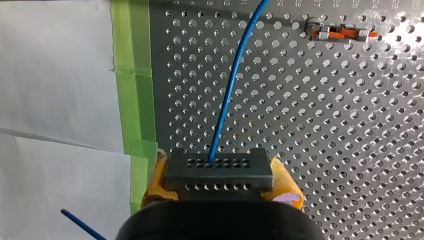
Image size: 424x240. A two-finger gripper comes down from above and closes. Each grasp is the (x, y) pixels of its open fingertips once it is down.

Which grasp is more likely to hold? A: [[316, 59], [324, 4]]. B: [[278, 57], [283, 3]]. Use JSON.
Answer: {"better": "A", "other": "misses"}

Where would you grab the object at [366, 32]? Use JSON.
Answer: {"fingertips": [[333, 55], [340, 9]]}

